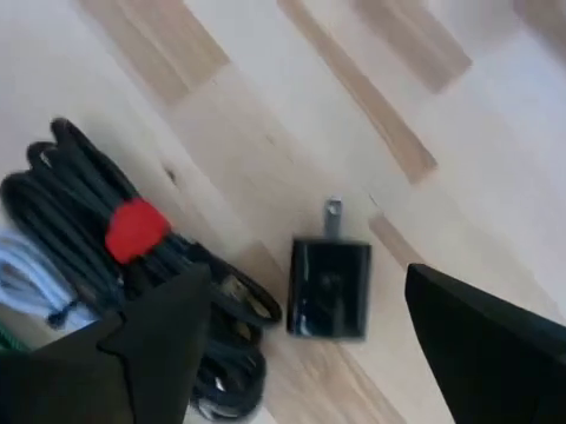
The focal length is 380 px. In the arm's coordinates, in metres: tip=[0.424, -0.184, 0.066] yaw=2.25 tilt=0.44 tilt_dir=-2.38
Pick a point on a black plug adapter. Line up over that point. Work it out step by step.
Black plug adapter: pixel (330, 286)
Going straight down, the gripper lands at: (308, 273)
Error right in the image ~ 0.008 m
Error up in the image ~ -0.006 m
Image right, in the arm's axes = (cos(yaw), sin(yaw)) = (cos(2.25), sin(2.25)) = (-0.628, 0.778)
Image up, in the arm's axes = (-sin(yaw), cos(yaw)) = (-0.778, -0.628)
Move = error right * image right + error up * image up = 0.008 * (-0.628, 0.778) + (-0.006) * (-0.778, -0.628) = (0.000, 0.010) m
Goal = tip + move = (0.424, -0.184) + (0.000, 0.010) = (0.424, -0.174) m
Distance to move = sqrt(0.000**2 + 0.010**2) = 0.010 m
Lined up before the move (within 0.02 m)? 0.010 < 0.02, so yes
